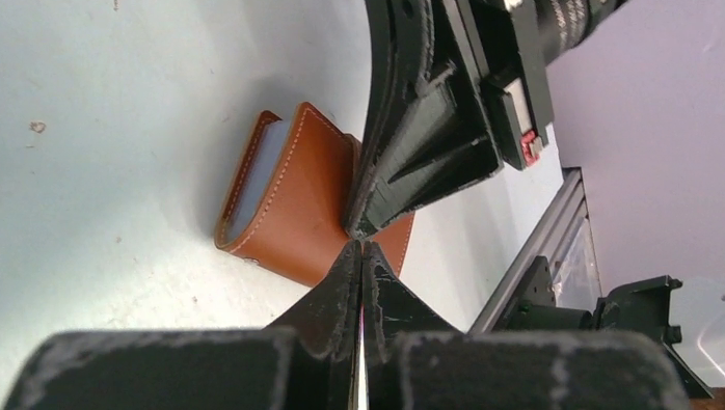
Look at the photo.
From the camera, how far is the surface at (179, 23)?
18.9 cm
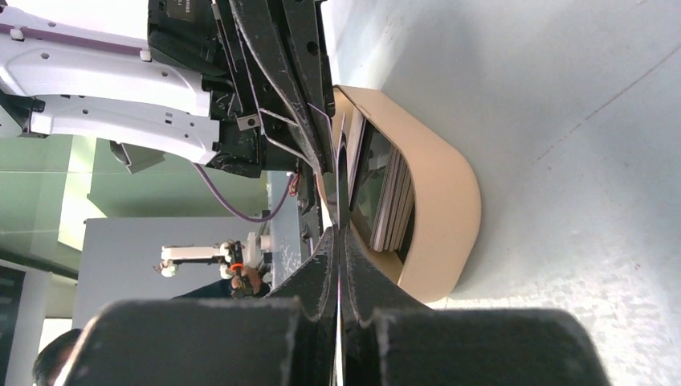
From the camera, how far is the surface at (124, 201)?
215.1 cm
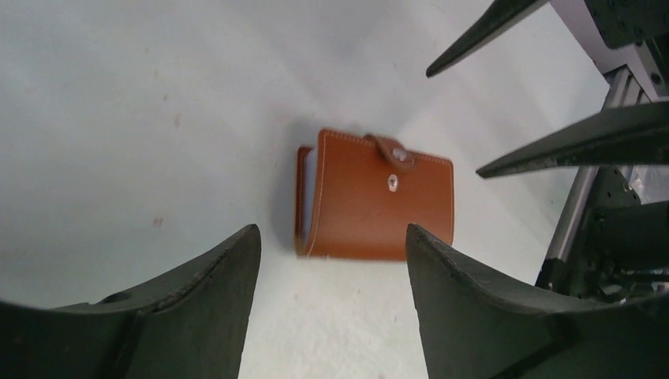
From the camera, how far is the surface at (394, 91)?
27.7 cm
